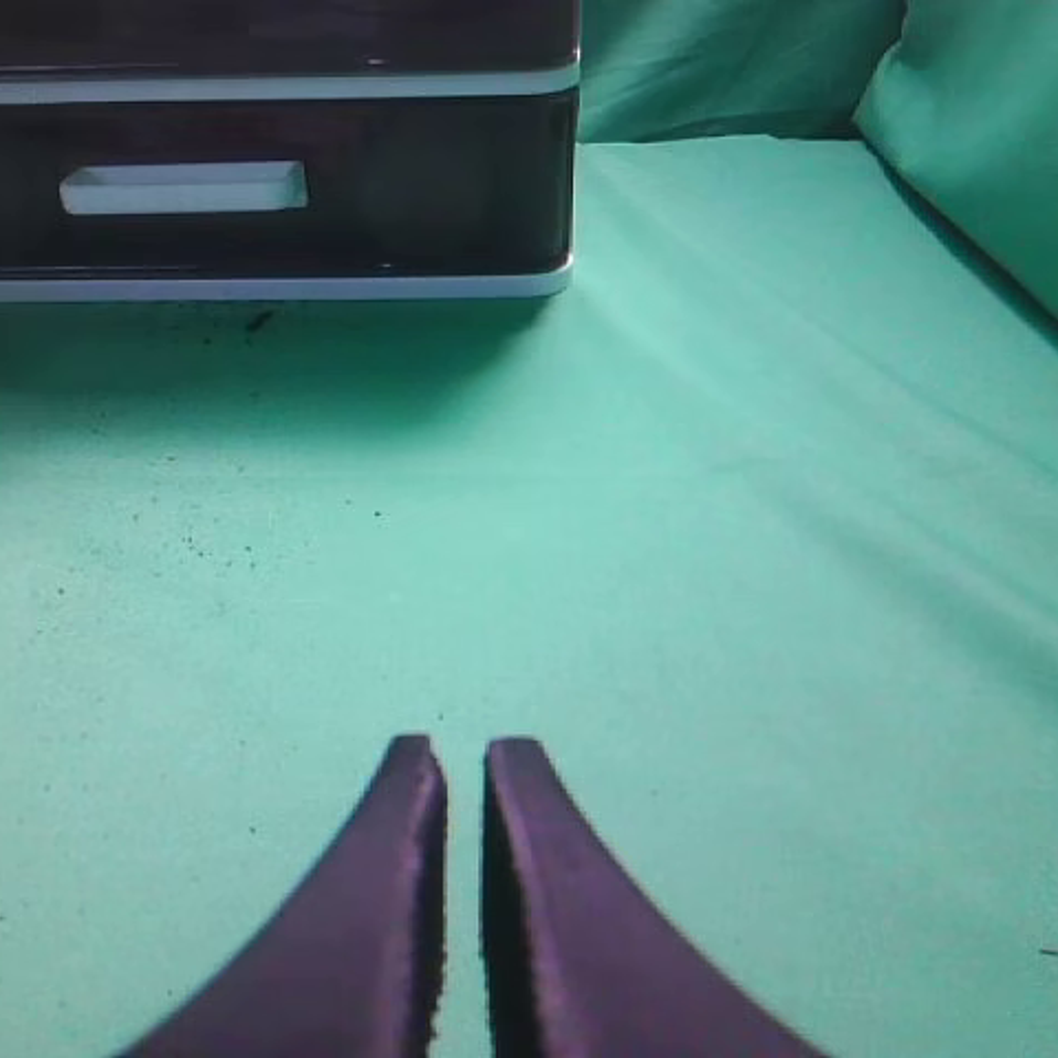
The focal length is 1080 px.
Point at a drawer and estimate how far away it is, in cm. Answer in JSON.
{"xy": [395, 188], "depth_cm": 47.4}
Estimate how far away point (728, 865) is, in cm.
25.7
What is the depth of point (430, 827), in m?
0.095
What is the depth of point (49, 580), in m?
0.348
